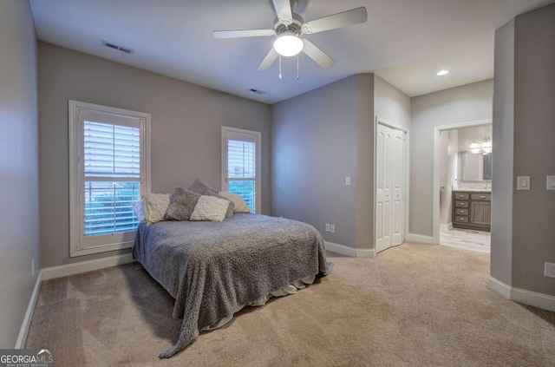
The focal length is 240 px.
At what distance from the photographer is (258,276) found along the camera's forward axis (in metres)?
2.18

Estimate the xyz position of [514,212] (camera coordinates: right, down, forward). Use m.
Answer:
(2.24, 0.28, 2.29)

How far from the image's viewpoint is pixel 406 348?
5.44ft

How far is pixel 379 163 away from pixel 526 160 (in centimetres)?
164

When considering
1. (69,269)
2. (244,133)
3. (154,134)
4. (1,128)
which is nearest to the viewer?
(1,128)

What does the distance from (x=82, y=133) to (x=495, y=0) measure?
4.43 m

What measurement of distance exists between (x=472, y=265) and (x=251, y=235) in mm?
3056

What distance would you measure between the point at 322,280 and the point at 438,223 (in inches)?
108

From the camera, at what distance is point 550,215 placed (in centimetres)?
213

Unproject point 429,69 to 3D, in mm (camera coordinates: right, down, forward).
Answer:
(2126, -1587, 3379)

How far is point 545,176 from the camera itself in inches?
84.7

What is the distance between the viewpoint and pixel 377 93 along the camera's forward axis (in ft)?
11.8

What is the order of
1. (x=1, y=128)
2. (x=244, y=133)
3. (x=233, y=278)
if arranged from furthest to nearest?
(x=244, y=133), (x=233, y=278), (x=1, y=128)

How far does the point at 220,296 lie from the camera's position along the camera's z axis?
1893 mm

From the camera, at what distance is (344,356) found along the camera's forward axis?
1578 mm

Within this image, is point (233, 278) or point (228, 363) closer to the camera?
point (228, 363)

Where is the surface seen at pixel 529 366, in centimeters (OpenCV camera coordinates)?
(156, 114, 150)

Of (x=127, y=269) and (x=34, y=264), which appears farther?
(x=127, y=269)

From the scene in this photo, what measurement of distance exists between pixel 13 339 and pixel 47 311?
766 millimetres

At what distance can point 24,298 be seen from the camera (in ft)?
5.98

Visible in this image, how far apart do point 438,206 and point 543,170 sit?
2174 millimetres

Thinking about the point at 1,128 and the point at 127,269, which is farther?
the point at 127,269

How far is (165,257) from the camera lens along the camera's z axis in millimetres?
2182
